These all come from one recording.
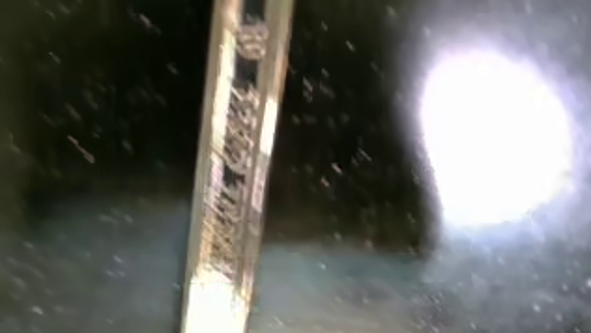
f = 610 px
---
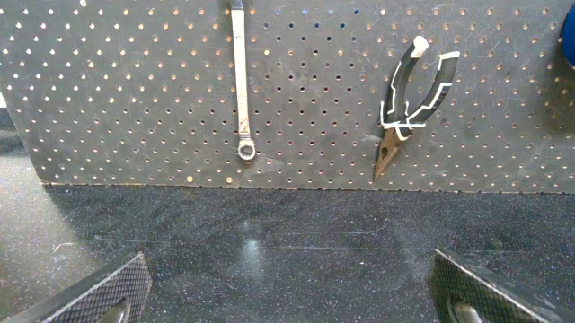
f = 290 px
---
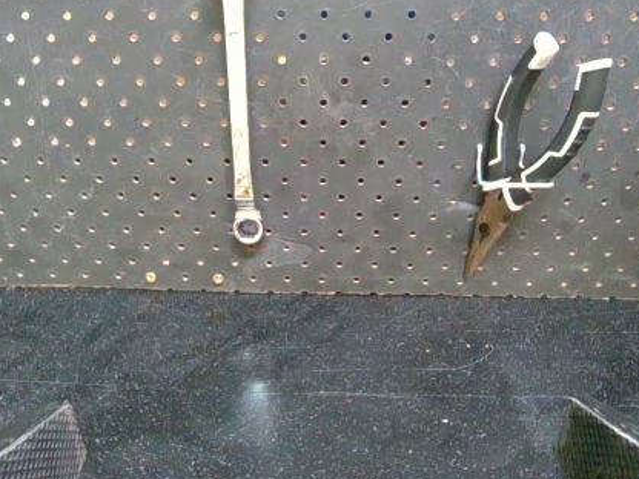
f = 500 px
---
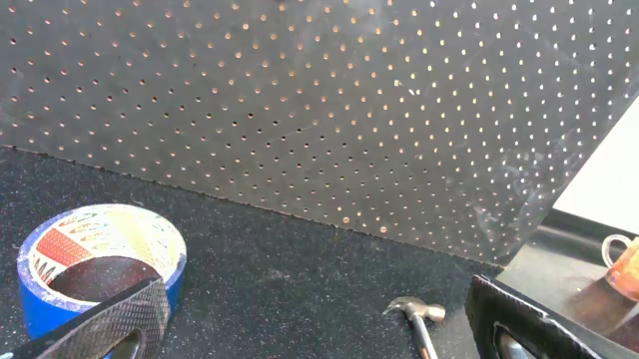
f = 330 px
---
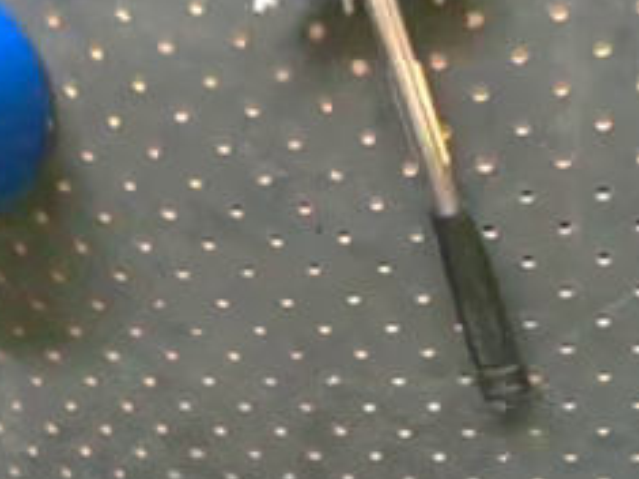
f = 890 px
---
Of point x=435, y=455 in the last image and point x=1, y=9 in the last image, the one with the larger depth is point x=435, y=455 in the last image.
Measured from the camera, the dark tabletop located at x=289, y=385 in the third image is 0.303m away.
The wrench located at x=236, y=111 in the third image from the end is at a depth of 0.315m.
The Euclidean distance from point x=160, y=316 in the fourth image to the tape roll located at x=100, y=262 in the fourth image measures 0.199m.
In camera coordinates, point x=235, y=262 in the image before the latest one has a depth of 0.298m.
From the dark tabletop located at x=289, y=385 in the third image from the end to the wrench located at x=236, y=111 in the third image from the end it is 0.175m.
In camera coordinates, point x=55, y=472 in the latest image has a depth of 0.411m.
